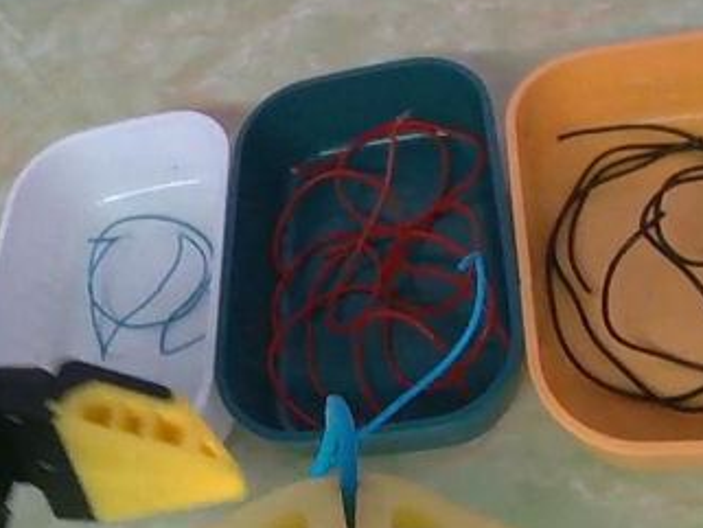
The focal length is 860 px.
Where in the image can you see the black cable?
[680,255]

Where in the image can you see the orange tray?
(701, 428)

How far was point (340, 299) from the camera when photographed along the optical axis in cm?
53.6

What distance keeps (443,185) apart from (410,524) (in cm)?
47.8

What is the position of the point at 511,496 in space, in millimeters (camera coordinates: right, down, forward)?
(83, 119, 456)

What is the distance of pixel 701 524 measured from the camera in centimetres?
42.4

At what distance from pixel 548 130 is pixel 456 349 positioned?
0.513 feet

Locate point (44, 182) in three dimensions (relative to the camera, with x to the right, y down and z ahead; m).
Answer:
(-0.216, -0.058, 0.594)

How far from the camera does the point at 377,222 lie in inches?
21.90

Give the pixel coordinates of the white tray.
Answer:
(55, 255)

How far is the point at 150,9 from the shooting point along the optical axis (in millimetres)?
747

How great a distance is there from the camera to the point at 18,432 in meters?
0.271

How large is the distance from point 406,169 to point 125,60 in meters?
0.295

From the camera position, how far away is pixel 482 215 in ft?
1.755

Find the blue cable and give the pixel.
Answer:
[150, 285]

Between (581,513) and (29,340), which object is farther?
(29,340)

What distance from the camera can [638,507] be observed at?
1.433 feet

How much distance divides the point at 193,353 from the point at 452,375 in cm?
17.2

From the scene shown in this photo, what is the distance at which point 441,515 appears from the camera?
0.083 metres

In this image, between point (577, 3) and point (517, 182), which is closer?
point (517, 182)

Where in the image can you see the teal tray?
(287,417)

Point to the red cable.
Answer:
(373, 264)

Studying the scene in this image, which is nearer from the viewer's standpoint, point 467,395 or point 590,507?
point 590,507
